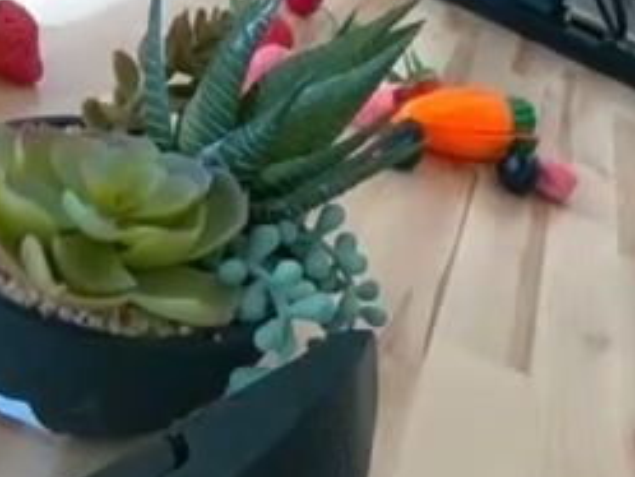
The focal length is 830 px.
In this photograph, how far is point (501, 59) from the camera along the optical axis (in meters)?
0.585

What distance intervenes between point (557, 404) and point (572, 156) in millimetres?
225

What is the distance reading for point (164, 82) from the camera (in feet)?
0.764

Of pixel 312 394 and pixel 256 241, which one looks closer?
pixel 312 394

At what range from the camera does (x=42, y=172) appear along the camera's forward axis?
0.202 m

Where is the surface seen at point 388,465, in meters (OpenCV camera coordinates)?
(0.024, 0.073, 0.271)

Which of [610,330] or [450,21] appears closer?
[610,330]

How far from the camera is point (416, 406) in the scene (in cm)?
29.5

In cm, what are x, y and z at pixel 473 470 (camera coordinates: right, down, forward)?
(5.3, 7.9, 27.7)

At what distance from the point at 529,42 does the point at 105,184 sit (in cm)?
51.9

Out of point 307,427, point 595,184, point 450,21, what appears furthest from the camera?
point 450,21

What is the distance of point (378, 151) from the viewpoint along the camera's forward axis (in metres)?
0.226

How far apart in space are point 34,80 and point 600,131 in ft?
1.135

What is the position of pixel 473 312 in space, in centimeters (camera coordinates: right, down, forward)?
(6.6, 3.1, 34.5)

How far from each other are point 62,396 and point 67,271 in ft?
0.119

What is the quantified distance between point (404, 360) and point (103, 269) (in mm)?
146

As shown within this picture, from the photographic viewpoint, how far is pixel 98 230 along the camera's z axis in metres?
0.191

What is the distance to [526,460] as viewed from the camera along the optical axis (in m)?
0.288

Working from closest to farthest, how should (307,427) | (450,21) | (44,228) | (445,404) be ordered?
(307,427) → (44,228) → (445,404) → (450,21)

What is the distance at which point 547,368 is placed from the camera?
331 millimetres

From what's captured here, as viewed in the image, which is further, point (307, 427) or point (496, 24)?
point (496, 24)

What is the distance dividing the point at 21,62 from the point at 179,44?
158 mm

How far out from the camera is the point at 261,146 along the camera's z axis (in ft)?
0.708
